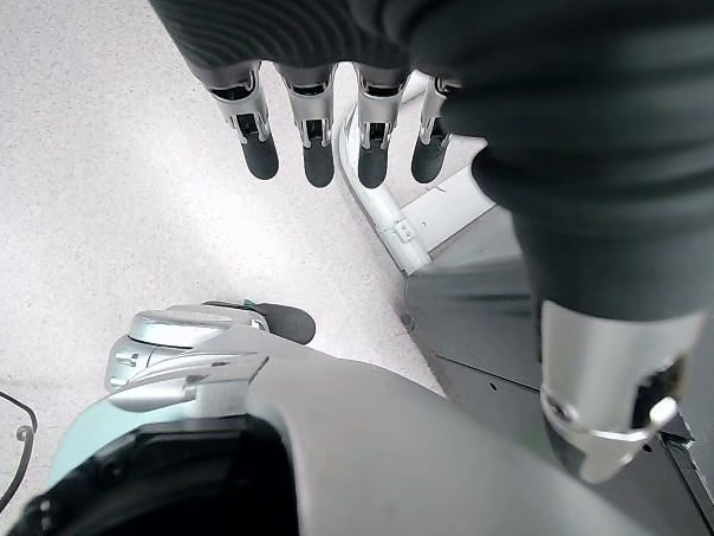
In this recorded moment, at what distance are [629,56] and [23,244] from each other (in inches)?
27.15

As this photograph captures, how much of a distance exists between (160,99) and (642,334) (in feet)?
2.183

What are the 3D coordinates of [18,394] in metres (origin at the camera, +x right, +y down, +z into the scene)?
(-0.467, 0.175, 0.505)

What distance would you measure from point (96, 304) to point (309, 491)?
575mm

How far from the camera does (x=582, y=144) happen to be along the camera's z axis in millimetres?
51

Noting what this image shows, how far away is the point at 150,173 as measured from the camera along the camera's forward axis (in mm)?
562

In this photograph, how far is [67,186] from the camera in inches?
21.26

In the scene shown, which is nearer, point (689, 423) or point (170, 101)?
point (689, 423)

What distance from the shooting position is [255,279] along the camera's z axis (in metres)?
0.576

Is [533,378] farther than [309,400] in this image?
Yes

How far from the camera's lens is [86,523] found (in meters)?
0.080

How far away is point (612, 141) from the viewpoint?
4.9 cm

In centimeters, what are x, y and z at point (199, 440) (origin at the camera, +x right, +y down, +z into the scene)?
(-4.5, 4.9, 10.3)

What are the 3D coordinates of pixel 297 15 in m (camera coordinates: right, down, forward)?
(-0.011, -0.046, 0.072)

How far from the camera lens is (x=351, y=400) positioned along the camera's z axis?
127mm

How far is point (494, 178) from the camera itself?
0.063 meters

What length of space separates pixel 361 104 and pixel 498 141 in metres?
0.105

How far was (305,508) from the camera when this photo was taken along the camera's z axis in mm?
83

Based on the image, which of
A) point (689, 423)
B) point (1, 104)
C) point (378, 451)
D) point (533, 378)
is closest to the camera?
point (378, 451)

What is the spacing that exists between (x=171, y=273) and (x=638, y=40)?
0.598 meters

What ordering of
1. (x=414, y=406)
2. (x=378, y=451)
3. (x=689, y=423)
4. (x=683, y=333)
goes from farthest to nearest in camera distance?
(x=689, y=423)
(x=414, y=406)
(x=378, y=451)
(x=683, y=333)

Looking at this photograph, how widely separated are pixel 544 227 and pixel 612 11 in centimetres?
2.8

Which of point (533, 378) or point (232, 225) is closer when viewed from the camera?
point (533, 378)
